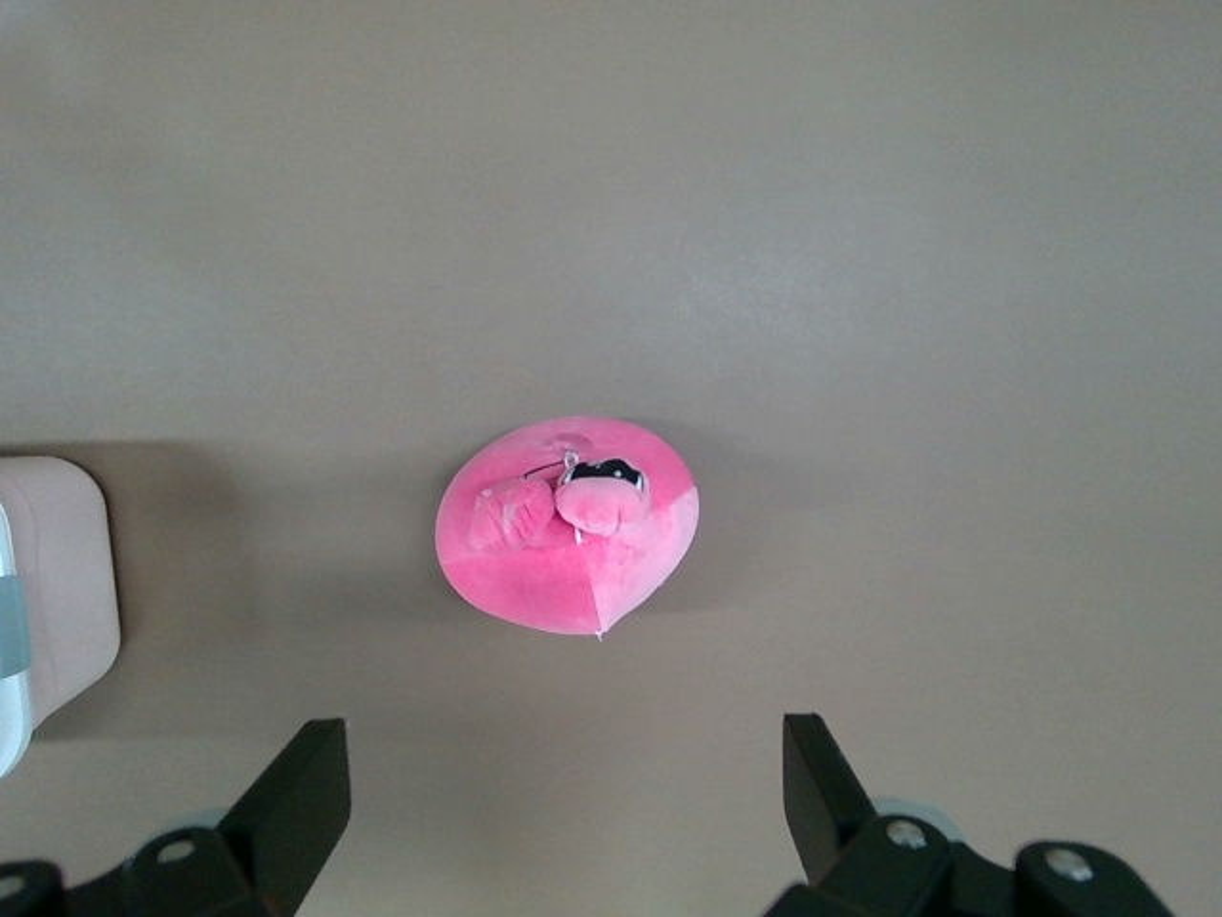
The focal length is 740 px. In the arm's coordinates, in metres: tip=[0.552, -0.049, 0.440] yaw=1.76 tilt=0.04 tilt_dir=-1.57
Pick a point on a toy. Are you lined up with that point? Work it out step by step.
Toy: at (569, 522)
Going straight down, the gripper lands at: (610, 514)
Error right in the image ≈ -0.026 m
Error up in the image ≈ -0.008 m
Image right, in the arm's axes = (cos(yaw), sin(yaw)) = (cos(1.76), sin(1.76)) = (-0.188, 0.982)
Image up, in the arm's axes = (-sin(yaw), cos(yaw)) = (-0.982, -0.188)
Move = error right * image right + error up * image up = -0.026 * (-0.188, 0.982) + (-0.008) * (-0.982, -0.188) = (0.013, -0.024) m
New position = tip + move = (0.552, -0.049) + (0.013, -0.024) = (0.565, -0.073) m
Distance to move = sqrt(0.013^2 + (-0.024)^2) = 0.027 m
Lined up (within 0.02 m)? 0.027 >= 0.02, so no
